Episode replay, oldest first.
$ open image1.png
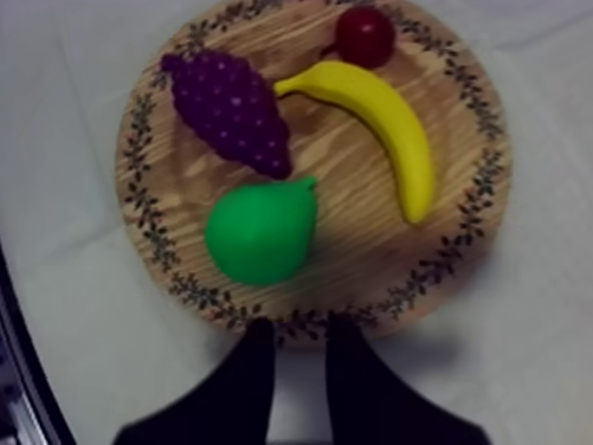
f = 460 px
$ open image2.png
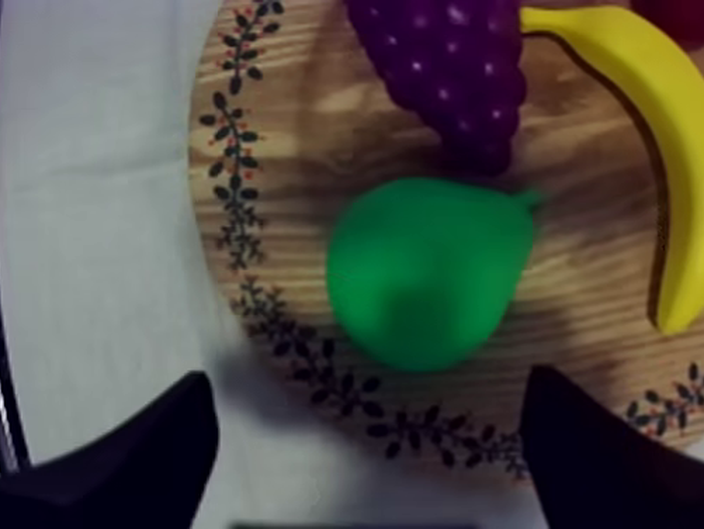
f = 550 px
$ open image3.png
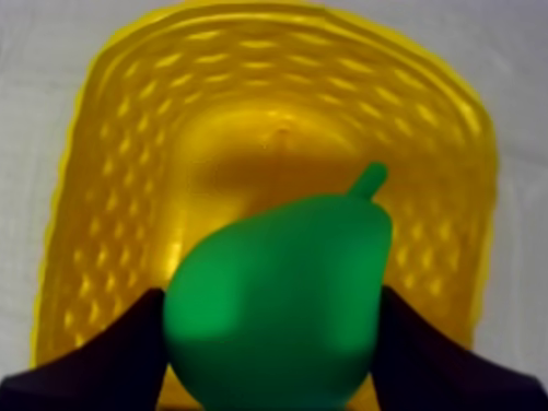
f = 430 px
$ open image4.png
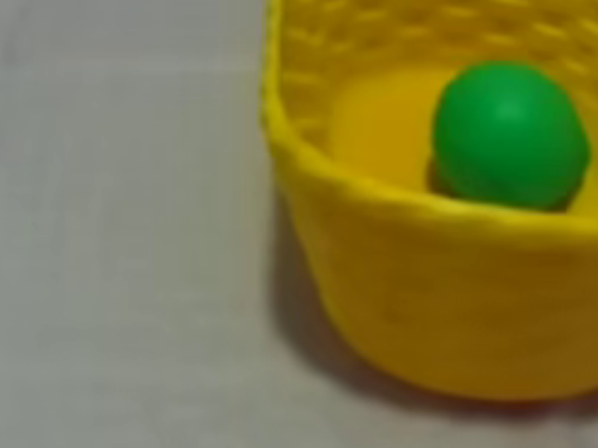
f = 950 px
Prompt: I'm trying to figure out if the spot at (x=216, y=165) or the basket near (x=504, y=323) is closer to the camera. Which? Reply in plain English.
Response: Comparing the spot at (x=216, y=165) and the basket near (x=504, y=323), the smaller distance from the camera belongs to the basket near (x=504, y=323).

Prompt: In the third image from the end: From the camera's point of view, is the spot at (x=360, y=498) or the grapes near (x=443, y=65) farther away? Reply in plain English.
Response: Of the grapes near (x=443, y=65) and the spot at (x=360, y=498), the one sitting further away is the spot at (x=360, y=498).

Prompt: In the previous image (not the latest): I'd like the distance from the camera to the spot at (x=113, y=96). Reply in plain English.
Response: The distance between the lens and the spot at (x=113, y=96) is 17.3 centimeters.

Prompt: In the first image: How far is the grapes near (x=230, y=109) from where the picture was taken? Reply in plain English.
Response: The grapes near (x=230, y=109) sits 30.0 centimeters from the camera.

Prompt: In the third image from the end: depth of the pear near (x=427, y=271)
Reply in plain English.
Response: The z-distance from the camera to the pear near (x=427, y=271) is 16.5 centimeters.

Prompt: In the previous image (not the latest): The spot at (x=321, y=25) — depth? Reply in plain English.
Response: The spot at (x=321, y=25) has a depth from the camera of 17.1 centimeters.

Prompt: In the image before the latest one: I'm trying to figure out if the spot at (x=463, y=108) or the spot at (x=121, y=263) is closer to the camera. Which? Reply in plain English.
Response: Between the spot at (x=463, y=108) and the spot at (x=121, y=263), the lens is nearest to the spot at (x=463, y=108).

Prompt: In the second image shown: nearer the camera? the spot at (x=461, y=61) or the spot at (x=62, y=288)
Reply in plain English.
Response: Comparing the spot at (x=461, y=61) with the spot at (x=62, y=288), the nearer to the camera is the spot at (x=461, y=61).

